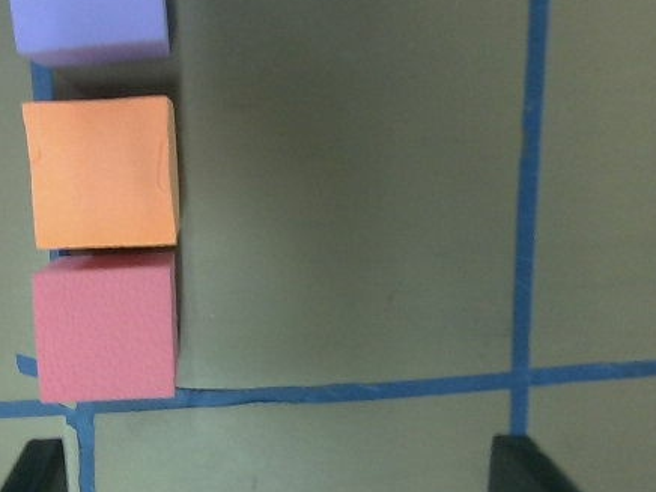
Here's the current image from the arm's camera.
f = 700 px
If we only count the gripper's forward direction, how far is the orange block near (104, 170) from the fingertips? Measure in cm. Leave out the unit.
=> 15.1
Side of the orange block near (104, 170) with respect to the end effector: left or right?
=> left
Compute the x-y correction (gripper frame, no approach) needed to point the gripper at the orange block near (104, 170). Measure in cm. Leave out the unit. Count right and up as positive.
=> (-6.7, 5.3)
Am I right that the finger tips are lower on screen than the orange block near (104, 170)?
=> yes
